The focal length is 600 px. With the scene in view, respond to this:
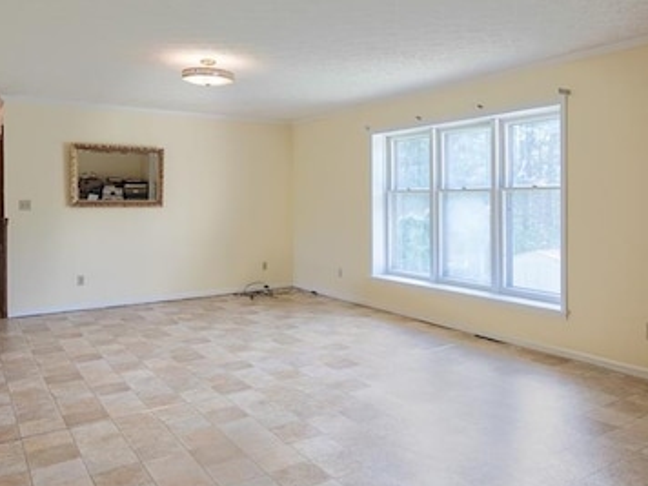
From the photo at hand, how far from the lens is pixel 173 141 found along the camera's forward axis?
7.72 metres

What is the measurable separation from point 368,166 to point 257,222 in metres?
2.05

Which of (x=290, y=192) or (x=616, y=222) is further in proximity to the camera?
(x=290, y=192)

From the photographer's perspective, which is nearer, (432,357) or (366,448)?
(366,448)

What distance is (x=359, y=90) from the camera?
243 inches

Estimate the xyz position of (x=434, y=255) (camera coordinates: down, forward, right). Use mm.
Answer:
(140, 6307, 1186)

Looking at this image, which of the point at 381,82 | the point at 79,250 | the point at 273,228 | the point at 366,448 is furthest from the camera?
the point at 273,228

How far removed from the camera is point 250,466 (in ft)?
9.61

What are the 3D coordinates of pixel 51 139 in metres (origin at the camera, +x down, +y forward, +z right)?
(-1.14, 6.98, -3.00)

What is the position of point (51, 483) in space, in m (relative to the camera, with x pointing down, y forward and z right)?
(1.11, 2.83, -1.25)

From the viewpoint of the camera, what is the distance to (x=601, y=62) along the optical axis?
14.4 ft

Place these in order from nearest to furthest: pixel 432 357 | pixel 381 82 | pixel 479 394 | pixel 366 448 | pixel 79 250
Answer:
pixel 366 448
pixel 479 394
pixel 432 357
pixel 381 82
pixel 79 250

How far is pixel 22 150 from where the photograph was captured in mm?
6825

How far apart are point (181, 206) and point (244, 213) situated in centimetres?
89

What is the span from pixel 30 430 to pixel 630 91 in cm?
448

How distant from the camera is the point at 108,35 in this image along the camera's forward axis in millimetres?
4310

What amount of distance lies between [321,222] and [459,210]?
247 cm

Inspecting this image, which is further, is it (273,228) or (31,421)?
(273,228)

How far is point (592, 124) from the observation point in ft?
14.6

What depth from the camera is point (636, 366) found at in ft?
13.7

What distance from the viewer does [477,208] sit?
578 centimetres

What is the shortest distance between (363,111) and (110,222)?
3.29 m

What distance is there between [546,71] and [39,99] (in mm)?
5295
